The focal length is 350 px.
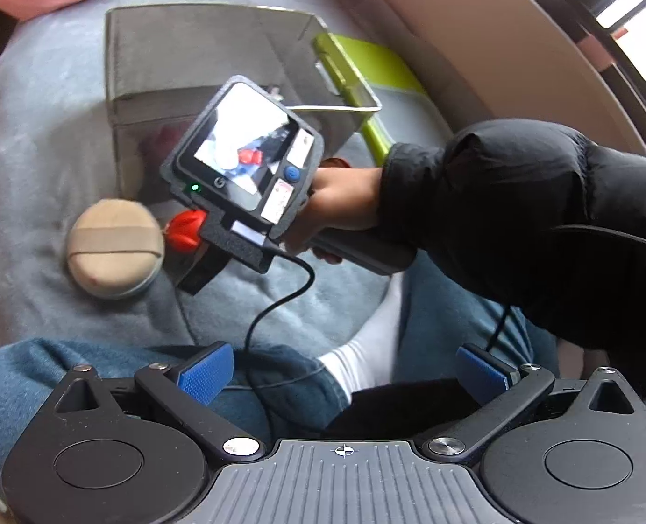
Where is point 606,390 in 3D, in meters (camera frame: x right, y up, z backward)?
(0.079, -0.037, -0.068)

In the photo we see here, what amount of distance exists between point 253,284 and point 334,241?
16.0cm

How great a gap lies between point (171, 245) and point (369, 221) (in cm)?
23.2

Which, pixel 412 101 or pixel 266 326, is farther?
pixel 412 101

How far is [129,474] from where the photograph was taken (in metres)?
0.048

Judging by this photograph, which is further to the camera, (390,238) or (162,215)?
(162,215)

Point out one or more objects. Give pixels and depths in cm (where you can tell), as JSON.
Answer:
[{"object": "red toy", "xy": [187, 231], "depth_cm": 32.9}, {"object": "black sleeve", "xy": [553, 214]}, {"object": "smoky transparent box", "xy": [203, 70]}, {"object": "lime-green tray", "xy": [371, 74]}, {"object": "pouch", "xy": [114, 252], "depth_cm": 29.5}]

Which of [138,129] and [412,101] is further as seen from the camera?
[412,101]

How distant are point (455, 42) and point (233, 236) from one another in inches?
27.36

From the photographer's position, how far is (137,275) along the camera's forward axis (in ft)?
0.998

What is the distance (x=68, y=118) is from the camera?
13.51 inches

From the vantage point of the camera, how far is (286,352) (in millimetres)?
329

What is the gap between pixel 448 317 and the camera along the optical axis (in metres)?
0.372

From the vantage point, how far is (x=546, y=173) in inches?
6.72

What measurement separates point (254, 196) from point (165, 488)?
182 millimetres

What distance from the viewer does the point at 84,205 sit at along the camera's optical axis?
1.068ft

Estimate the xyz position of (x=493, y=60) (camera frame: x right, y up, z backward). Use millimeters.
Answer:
(341, 411, -556)

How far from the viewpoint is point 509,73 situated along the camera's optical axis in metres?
0.540
